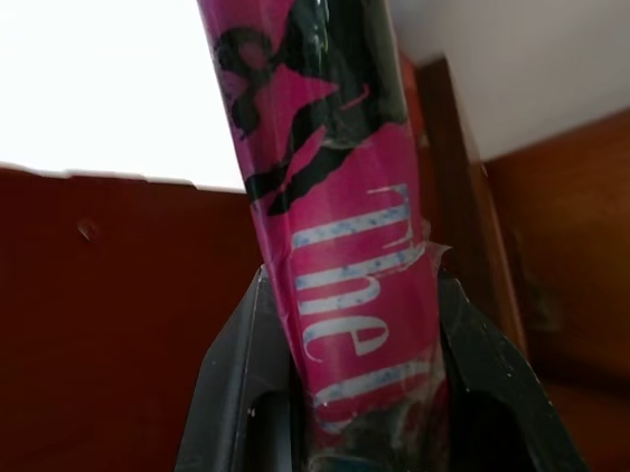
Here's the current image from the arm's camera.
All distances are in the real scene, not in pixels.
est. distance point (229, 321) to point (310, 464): 0.026m
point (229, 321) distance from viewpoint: 0.075m
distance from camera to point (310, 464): 0.065m
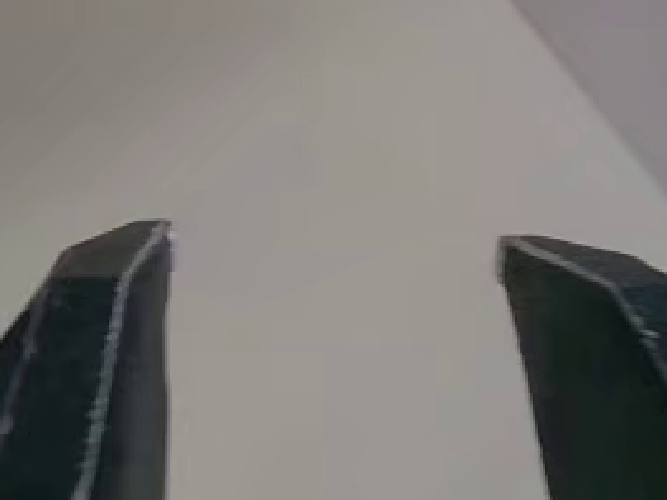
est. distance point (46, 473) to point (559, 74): 0.226m
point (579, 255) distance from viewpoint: 0.089m
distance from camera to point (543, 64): 0.265m
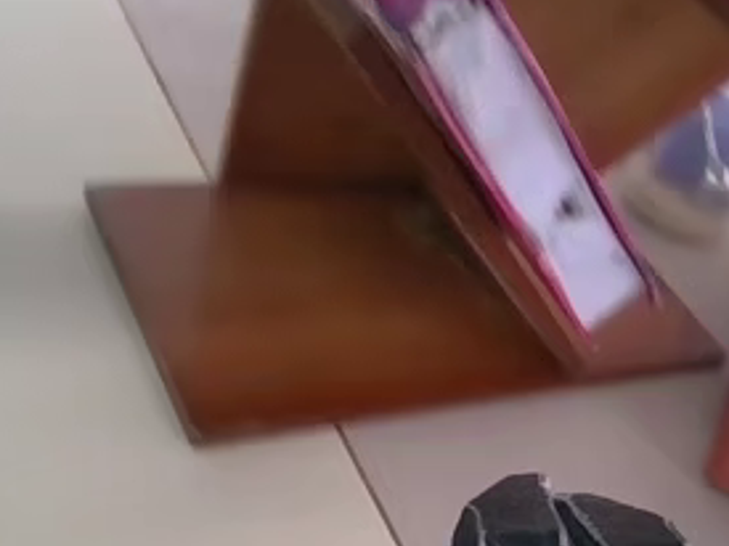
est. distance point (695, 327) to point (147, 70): 0.332m
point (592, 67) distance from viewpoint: 0.422m
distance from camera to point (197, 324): 0.451m
